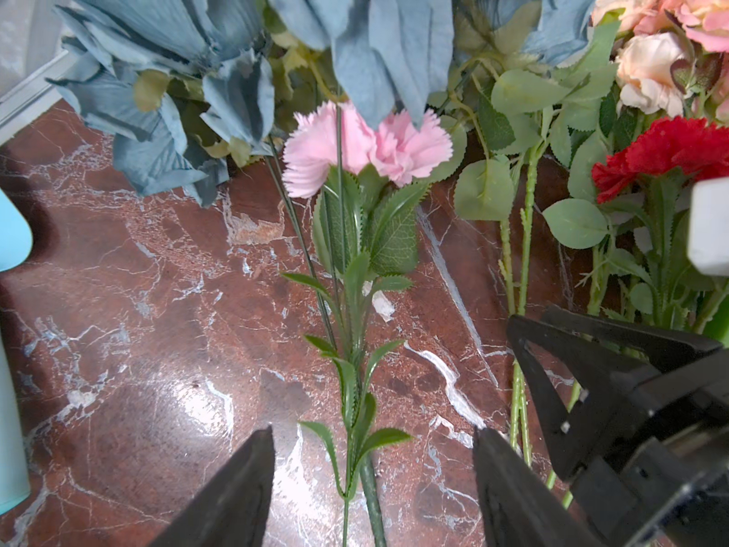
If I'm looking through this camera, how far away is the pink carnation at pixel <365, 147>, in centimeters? Close to 12.8 cm.
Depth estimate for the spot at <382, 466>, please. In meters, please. Close to 0.208 m.
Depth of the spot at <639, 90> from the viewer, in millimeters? Close to 196 mm.
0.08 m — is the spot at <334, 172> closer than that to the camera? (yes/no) no
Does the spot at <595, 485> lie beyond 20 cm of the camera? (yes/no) no
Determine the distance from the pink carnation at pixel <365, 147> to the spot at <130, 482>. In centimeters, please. Roughly 22.3 cm in a straight line.
